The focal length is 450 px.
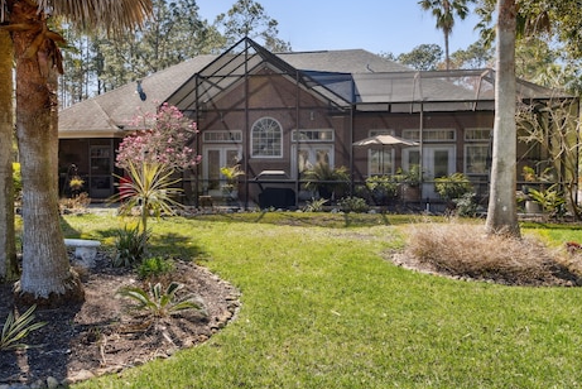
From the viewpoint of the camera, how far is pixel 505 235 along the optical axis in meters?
7.88

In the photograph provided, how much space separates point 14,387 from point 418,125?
1615cm

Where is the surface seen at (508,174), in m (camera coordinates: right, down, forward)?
(3.77, -0.36, 8.19)

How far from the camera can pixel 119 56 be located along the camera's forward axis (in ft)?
107

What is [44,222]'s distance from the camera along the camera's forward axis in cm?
468

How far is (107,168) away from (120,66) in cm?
1797

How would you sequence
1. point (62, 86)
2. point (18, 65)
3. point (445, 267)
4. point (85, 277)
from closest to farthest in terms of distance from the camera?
1. point (18, 65)
2. point (85, 277)
3. point (445, 267)
4. point (62, 86)

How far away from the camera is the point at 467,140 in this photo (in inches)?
682

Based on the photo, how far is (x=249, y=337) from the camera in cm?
446

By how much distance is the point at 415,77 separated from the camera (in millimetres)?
16765

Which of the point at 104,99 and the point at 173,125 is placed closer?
the point at 173,125

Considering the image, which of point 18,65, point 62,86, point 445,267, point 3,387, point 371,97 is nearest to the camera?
point 3,387

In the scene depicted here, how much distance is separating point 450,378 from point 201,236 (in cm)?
706

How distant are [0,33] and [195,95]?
1113cm

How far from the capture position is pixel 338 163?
17.3 metres

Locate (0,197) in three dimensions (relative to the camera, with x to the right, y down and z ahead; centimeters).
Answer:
(-381, 5, 557)

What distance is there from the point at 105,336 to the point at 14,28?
3279 millimetres

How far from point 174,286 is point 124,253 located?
2.09 meters

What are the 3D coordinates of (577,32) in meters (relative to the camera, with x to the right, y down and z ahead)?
(4.27, -2.44, 6.99)

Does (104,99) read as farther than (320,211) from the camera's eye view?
Yes

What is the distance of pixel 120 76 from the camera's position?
33329mm

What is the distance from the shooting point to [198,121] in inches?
632

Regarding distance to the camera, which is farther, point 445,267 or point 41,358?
point 445,267
